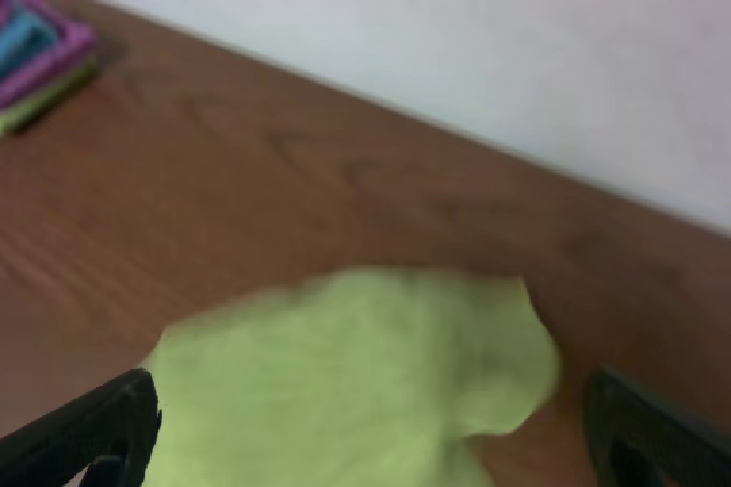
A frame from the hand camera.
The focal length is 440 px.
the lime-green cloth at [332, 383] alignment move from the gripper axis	2.6 cm to the left / 18.5 cm down
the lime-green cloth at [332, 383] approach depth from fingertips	20.8 cm
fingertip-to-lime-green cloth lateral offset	2.6 cm to the left
